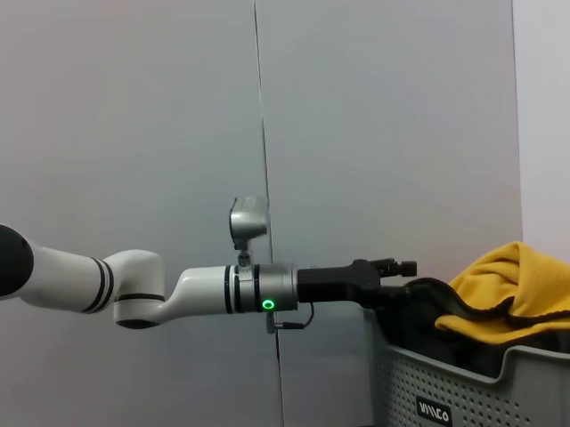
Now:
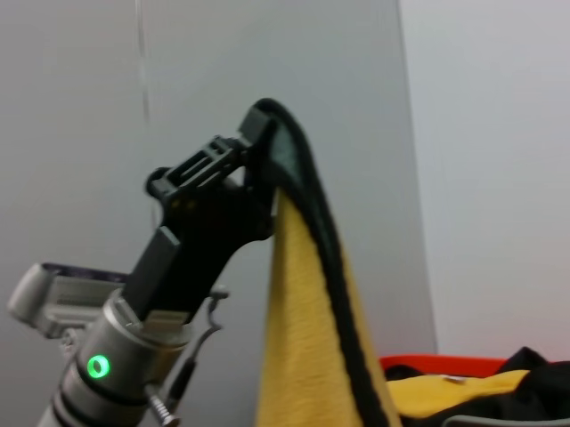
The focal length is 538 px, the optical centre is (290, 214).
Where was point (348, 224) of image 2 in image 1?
[450, 160]
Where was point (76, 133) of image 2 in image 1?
[207, 83]
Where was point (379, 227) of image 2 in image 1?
[481, 163]
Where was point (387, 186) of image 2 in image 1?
[492, 122]
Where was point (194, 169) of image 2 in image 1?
moved
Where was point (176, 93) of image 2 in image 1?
[291, 41]
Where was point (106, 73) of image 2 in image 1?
[231, 26]
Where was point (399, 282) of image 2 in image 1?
[498, 215]
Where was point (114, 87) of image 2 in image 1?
[238, 39]
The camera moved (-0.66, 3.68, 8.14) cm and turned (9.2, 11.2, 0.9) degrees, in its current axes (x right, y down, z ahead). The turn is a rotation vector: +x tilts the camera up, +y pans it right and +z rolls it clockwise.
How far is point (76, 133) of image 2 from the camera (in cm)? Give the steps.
In image 1: (207, 83)
Lens distortion: small
Corrected for the turn = (207, 83) rotated by (-9.2, -11.2, -0.9) degrees = (97, 170)
Disparity in y = 170 - 133 = 37 px
Pixels from centre = 170 - 214 = -44 px
Depth = (focal length * move down - pixels from centre * move ahead) / disparity = (538 * 3.68 - (-44) * 8.14) / 37 = (1979.84 - (-358.16)) / 37 = 2338 / 37 = 63.2 cm
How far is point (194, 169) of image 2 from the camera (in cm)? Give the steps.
In image 1: it moved, so can't triangulate
Depth: about 26.4 cm
